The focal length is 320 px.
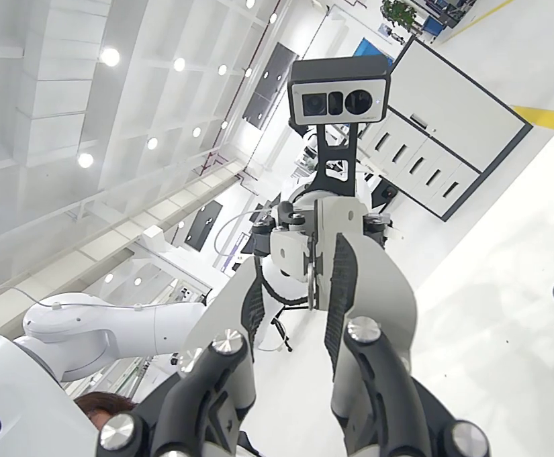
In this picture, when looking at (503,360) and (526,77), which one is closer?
(503,360)

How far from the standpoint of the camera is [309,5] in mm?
5931

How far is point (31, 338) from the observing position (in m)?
0.463

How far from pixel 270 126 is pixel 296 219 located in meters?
5.937

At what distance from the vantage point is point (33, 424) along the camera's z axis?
1.065ft

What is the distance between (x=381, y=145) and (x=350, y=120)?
202.5cm

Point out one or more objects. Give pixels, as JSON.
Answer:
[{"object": "key", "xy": [311, 280]}]

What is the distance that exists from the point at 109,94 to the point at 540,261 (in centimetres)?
445.5

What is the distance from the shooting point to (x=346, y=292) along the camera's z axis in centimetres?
10.4

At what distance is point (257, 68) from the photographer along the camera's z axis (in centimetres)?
594.6

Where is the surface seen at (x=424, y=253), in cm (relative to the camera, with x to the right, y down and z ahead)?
(105.6, 16.8, 225.6)

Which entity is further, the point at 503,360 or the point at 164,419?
the point at 503,360

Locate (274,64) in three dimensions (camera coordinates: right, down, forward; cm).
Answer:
(-1.0, -290.9, 592.3)

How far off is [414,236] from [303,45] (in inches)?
191.60

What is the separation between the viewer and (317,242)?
0.214 meters

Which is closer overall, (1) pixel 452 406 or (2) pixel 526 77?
(1) pixel 452 406

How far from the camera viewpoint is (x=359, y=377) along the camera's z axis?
0.079 m

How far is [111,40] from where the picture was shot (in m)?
3.533
